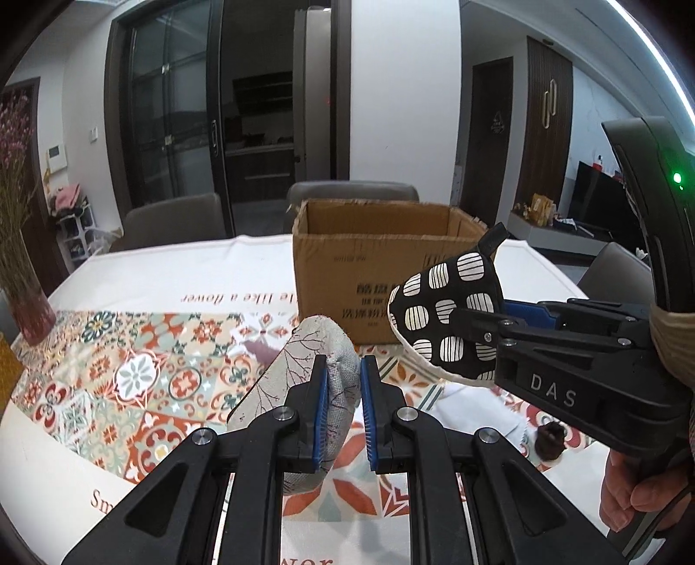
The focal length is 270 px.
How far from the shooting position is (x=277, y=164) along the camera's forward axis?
2.946m

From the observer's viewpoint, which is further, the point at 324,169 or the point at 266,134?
the point at 266,134

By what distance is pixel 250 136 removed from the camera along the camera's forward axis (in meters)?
2.924

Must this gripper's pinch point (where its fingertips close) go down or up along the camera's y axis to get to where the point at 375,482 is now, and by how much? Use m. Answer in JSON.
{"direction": "down", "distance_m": 0.137}

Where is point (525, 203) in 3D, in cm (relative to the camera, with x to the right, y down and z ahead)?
(180.8, -91.9, 210.8)

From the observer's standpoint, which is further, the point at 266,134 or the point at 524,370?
the point at 266,134

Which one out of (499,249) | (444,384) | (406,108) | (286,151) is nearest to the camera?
(444,384)

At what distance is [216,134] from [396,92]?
1004 mm

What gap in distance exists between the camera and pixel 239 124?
2809 millimetres

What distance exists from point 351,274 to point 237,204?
3431 mm

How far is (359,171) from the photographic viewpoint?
1.313 metres

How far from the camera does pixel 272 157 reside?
2.892m

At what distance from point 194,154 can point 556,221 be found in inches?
118.94

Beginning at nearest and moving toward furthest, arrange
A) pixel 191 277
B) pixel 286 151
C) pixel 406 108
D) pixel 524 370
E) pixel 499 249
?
1. pixel 524 370
2. pixel 191 277
3. pixel 499 249
4. pixel 406 108
5. pixel 286 151

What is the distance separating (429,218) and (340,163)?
1.075 m

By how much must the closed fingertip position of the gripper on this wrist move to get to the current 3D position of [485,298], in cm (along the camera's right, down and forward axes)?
(8.3, -3.3, 1.0)

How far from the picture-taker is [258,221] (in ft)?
8.917

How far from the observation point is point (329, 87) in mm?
1121

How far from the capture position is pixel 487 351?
143 mm

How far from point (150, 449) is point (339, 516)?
0.706ft

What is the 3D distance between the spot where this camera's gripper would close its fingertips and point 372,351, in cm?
21.5

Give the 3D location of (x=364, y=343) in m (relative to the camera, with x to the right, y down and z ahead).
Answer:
(0.026, 0.063, 0.342)

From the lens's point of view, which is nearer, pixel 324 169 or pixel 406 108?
pixel 406 108

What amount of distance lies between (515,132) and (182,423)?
3078 mm

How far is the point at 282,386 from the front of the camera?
126 mm

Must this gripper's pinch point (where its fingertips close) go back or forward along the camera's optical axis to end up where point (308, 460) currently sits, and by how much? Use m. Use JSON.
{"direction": "back", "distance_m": 0.070}

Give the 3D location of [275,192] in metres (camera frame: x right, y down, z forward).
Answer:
(-0.873, -1.310, 3.135)
